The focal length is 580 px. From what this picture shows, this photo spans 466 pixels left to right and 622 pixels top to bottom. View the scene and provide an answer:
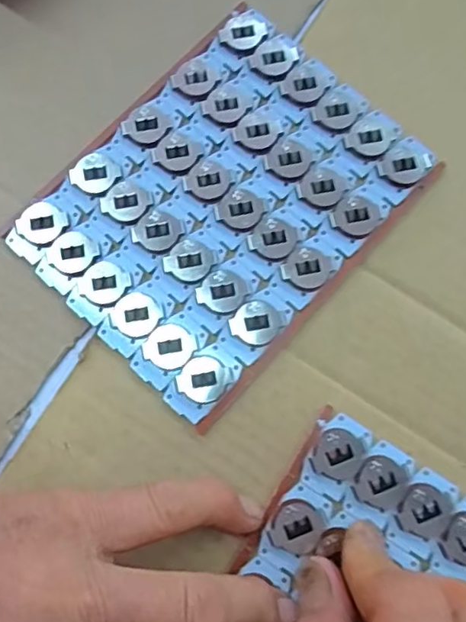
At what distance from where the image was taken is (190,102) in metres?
0.25

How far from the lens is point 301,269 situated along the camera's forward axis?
234 millimetres

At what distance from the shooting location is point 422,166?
245mm

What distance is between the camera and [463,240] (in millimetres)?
246

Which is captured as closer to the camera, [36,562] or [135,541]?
[36,562]

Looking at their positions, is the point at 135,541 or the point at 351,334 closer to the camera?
the point at 135,541

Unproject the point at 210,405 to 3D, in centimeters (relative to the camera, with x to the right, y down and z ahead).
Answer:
(-0.9, 3.6, 22.6)

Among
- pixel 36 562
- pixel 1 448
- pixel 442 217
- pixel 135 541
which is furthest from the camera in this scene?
pixel 442 217

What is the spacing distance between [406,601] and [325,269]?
0.380 feet

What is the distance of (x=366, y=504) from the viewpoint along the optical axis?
0.736 ft

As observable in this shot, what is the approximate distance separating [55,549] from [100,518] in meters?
0.02

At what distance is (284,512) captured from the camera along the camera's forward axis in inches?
8.66

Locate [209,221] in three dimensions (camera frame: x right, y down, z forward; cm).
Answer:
(-1.0, -3.7, 23.8)

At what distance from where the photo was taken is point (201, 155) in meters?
0.24

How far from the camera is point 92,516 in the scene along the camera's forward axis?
0.18 m

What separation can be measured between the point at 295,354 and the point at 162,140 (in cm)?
10.4

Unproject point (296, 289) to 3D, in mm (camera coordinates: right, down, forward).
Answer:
(25, -9, 235)

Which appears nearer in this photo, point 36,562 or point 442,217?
point 36,562

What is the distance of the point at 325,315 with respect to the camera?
0.24 metres

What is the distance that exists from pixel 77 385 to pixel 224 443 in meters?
0.06

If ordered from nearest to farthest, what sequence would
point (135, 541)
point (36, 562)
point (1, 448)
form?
point (36, 562)
point (135, 541)
point (1, 448)

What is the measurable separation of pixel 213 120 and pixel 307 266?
0.07 metres
